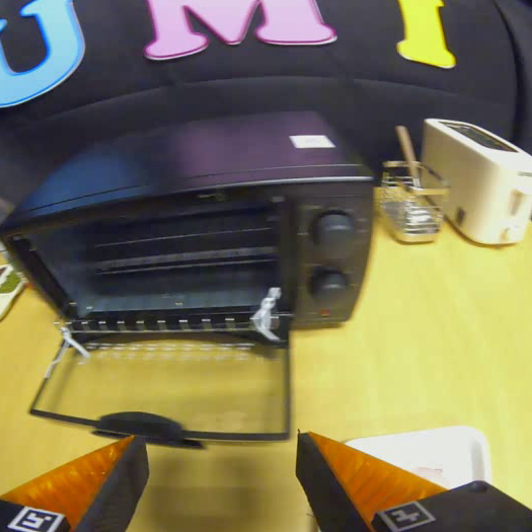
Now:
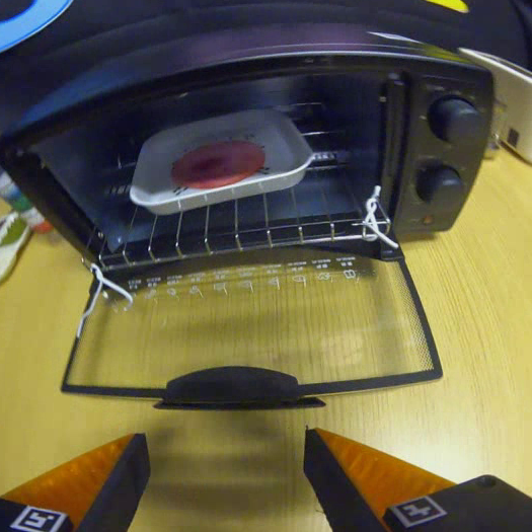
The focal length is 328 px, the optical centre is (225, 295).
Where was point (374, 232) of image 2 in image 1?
[261, 326]
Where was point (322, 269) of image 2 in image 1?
[227, 350]
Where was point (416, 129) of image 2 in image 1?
[302, 242]
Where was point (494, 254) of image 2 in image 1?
[399, 339]
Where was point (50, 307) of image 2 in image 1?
[30, 352]
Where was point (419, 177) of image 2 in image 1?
[308, 280]
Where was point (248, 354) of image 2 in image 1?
[166, 406]
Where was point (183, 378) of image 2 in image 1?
[112, 415]
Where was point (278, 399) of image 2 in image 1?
[180, 442]
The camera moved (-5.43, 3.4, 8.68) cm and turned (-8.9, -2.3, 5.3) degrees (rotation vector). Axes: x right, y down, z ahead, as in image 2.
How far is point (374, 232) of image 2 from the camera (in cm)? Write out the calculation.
Match in image 1: (261, 326)
Lens distortion: too large to triangulate
Depth ≈ 21.6 cm
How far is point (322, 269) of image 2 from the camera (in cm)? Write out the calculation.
Match in image 1: (227, 350)
Lens distortion: too large to triangulate
Depth ≈ 26.3 cm
